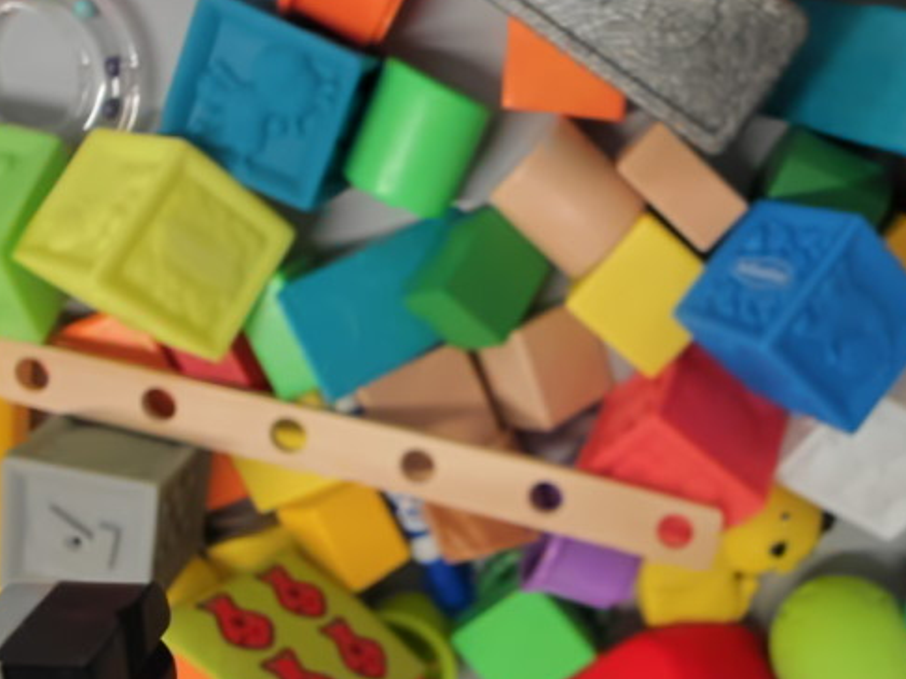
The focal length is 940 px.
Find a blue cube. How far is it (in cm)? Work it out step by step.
Location: (804, 304)
Edges: (727, 239), (898, 376)
Size in pixels = sqrt((898 - 727)^2 + (376 - 239)^2) = 219 px
True size: about 7.5 cm
Distance from the camera = focal length * true size / size in pixels = 940 * 7.5 / 219 = 32.2 cm
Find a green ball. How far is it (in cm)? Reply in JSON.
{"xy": [841, 640], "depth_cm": 38.0}
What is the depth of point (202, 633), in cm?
33.0
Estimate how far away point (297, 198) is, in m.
0.324
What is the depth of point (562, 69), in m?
0.340
